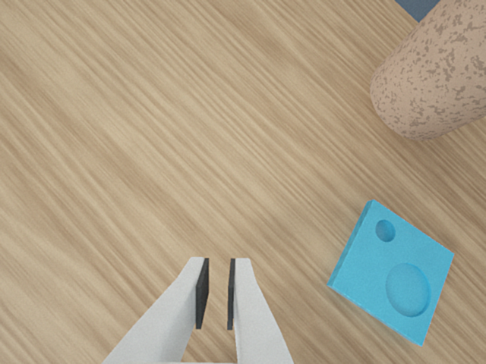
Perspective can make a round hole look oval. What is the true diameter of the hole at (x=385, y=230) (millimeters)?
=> 16
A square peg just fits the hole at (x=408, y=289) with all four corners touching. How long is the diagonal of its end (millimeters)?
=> 35
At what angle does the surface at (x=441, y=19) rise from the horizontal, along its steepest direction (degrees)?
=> 89
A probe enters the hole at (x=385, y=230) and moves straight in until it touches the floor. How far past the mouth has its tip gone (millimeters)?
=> 6
